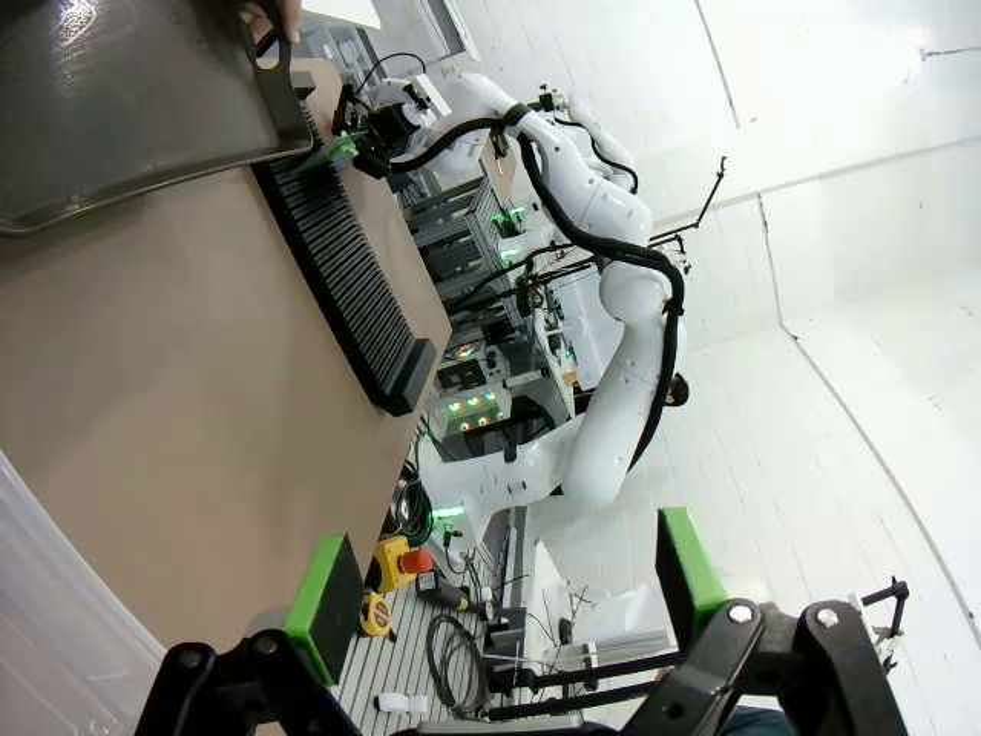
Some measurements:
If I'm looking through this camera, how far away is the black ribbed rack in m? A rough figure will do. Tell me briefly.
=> I'd say 0.67 meters.
